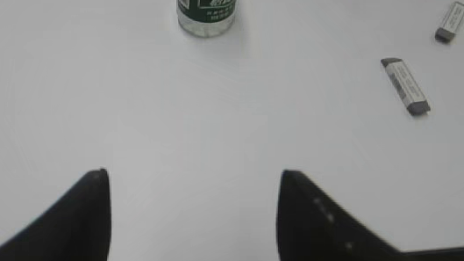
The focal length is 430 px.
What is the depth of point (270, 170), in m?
0.358
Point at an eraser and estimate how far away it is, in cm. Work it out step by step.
Position in the image: (414, 100)
Opposite edges: (390, 58), (422, 114)
Apparent size = √((422 − 390)² + (114 − 58)²) = 64 px
True size ≈ 6.1 cm
Distance from the camera = focal length × true size ÷ apparent size = 430 × 6.1 ÷ 64 = 41.0 cm
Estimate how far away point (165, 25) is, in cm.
44.0
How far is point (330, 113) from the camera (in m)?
0.390
